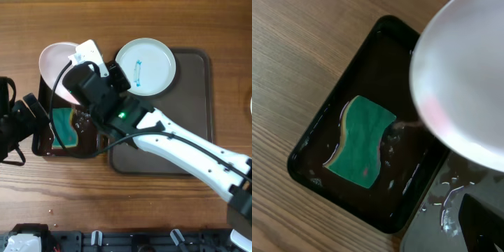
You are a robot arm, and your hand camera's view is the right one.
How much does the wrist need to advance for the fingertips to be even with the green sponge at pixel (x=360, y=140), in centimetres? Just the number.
22.3
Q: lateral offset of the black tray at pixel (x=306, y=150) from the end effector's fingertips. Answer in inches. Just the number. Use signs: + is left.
2.3
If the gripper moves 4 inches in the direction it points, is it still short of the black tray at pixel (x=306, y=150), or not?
yes
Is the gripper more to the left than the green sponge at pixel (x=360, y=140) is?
yes
